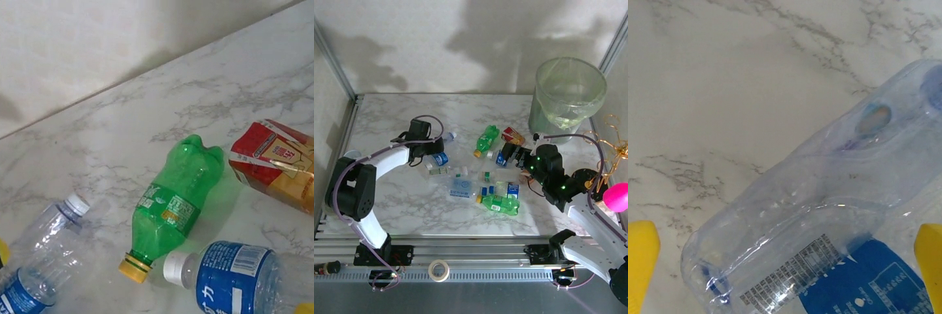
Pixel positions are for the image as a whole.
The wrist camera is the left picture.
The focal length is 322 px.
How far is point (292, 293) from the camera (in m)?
0.263
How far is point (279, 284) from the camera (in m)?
0.260
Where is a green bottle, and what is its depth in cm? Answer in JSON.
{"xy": [176, 205], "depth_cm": 31.1}
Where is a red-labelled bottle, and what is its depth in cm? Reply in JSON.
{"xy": [295, 168], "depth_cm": 25.7}
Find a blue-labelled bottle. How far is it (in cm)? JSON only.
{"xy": [246, 285], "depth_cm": 22.6}
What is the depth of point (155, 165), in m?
0.430
